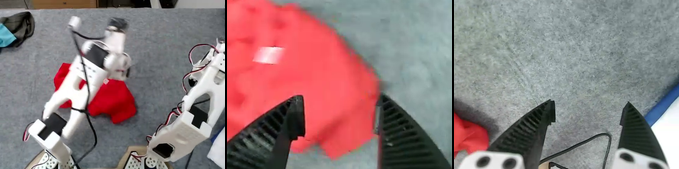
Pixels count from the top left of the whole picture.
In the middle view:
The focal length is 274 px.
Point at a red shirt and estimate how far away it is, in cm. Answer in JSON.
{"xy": [237, 74], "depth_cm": 26.3}
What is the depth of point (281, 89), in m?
0.269
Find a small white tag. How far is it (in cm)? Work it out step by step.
Location: (269, 55)
Edge pixels: (255, 54), (282, 55)
Size in pixels = √((282 − 255)² + (55 − 54)²) = 27 px
True size ≈ 2.5 cm
Depth = focal length × true size / size in pixels = 274 × 2.5 / 27 = 25.4 cm
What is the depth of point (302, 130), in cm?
12.5
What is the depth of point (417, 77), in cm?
28.3
